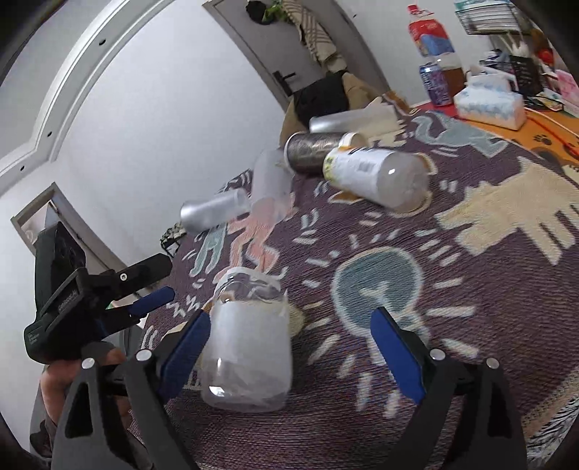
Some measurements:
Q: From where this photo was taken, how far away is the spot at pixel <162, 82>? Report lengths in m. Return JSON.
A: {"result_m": 1.232}
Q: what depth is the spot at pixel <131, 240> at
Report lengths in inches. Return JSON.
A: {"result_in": 86.4}
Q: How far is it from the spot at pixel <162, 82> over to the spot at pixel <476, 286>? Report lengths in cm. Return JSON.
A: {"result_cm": 216.1}
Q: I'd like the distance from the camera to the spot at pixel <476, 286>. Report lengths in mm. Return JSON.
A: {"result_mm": 120}
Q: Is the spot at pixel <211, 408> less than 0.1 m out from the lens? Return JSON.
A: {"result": false}
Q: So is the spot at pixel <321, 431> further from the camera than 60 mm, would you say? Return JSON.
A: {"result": true}
